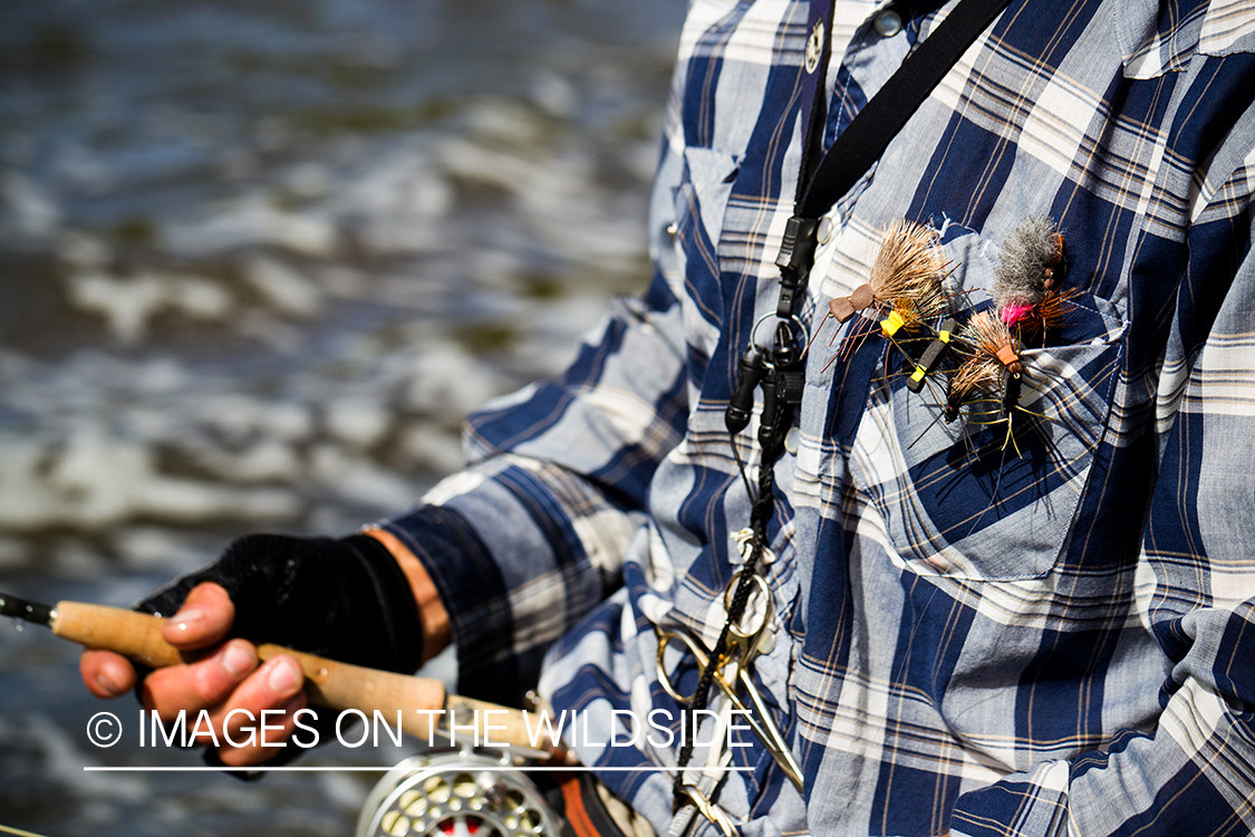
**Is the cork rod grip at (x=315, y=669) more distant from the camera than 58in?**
No.

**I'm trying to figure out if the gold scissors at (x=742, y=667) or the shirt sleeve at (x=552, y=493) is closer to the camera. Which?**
The gold scissors.

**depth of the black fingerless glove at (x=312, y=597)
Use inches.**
Maybe 26.9in.

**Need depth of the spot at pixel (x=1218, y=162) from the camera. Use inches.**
19.2in or so.

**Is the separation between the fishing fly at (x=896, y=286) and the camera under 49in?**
Yes.

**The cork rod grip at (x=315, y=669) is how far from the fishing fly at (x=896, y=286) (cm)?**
Roughly 33.8cm in a straight line.

